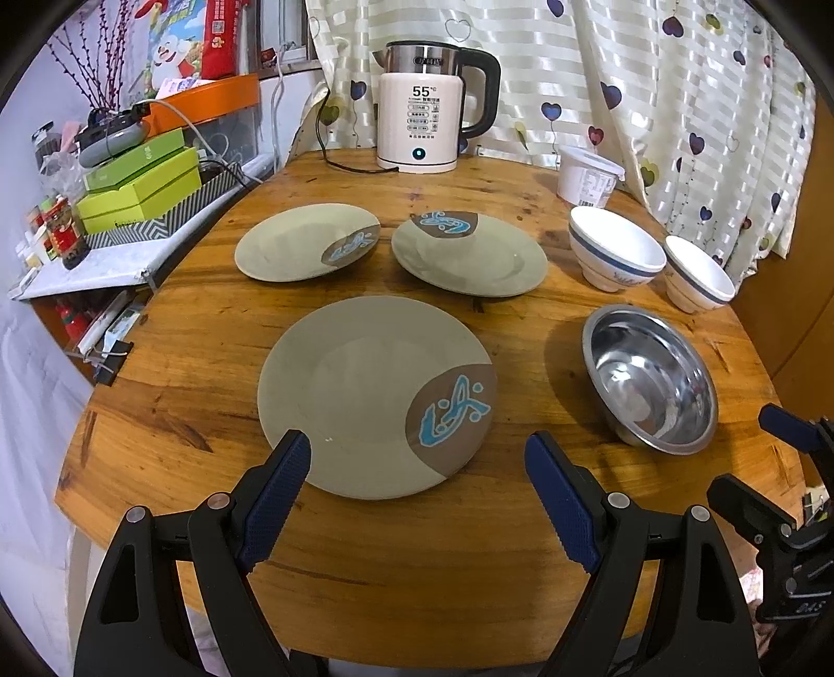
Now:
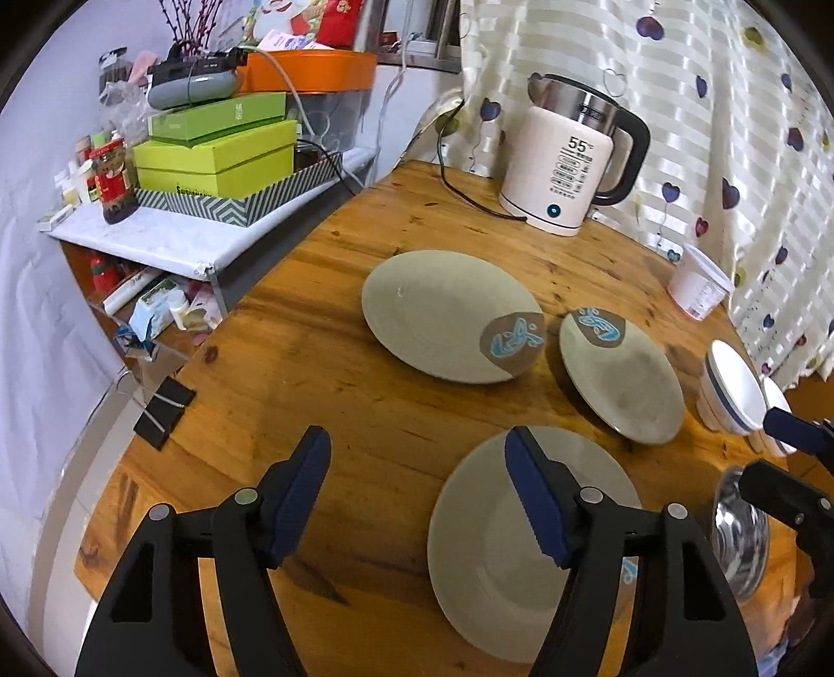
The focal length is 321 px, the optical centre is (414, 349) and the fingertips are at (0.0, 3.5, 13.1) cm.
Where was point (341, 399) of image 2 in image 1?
[221, 317]
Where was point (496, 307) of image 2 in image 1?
[340, 231]
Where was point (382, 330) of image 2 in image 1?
[248, 268]
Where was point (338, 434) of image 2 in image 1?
[216, 337]
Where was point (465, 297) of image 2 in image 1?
[314, 230]
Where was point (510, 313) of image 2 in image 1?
[352, 232]
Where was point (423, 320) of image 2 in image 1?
[280, 254]
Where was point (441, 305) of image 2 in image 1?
[294, 241]
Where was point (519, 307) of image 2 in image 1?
[360, 226]
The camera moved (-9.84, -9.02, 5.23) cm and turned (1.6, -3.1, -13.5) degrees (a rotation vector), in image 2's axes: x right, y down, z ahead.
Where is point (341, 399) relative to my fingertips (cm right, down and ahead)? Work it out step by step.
Match in image 1: (221, 317)
Lens distortion: too large to triangulate
Depth by eye ~ 20.1 cm
Right of the camera = (x - centre x) * depth / focal length = (341 - 414) * 20.1 / 321 = -4.6 cm
Down from the camera = (y - centre y) * depth / focal length = (399 - 349) * 20.1 / 321 = 3.1 cm
From the fingertips = (right, down, depth) - fingertips = (-4.6, 3.1, 20.1) - (0.0, 3.5, 13.1) = (-4.6, -0.4, 7.0) cm
Between the fingers? no
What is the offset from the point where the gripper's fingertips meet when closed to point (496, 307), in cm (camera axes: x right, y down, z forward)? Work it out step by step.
Match in image 1: (340, 231)
Lens distortion: small
Corrected for the turn = (340, 231) rotated by (-1.6, 3.1, 13.5) degrees = (386, 230)
Shift in x = 386 - 496 = -110 px
Pixels from centre = 386 - 414 = -28 px
Depth = (focal length * move right - pixels from centre * move ahead) / shift = (321 * (-9.84) - (-28) * 5.23) / (-110) = (-3158.64 - (-146.44)) / (-110) = -3012.2 / (-110) = 27.4 cm
Right of the camera ~ 7.2 cm
Down from the camera ~ -3.7 cm
From the fingertips = (right, down, depth) - fingertips = (7.2, -3.7, 27.4) - (0.0, 3.5, 13.1) = (7.2, -7.2, 14.3) cm
Between the fingers? no
